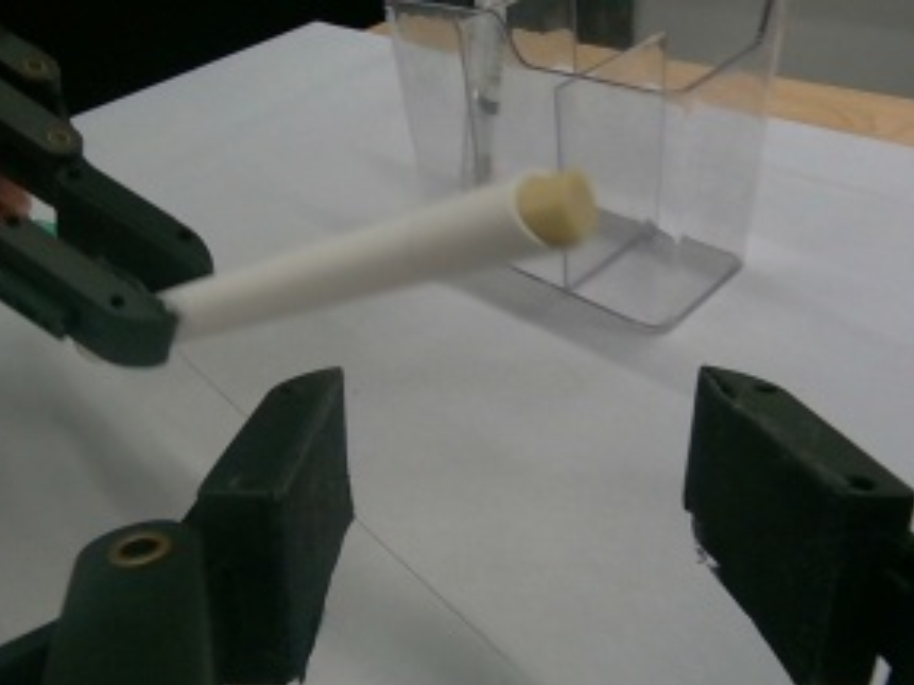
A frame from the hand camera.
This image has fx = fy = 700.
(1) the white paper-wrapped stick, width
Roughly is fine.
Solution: 1 cm
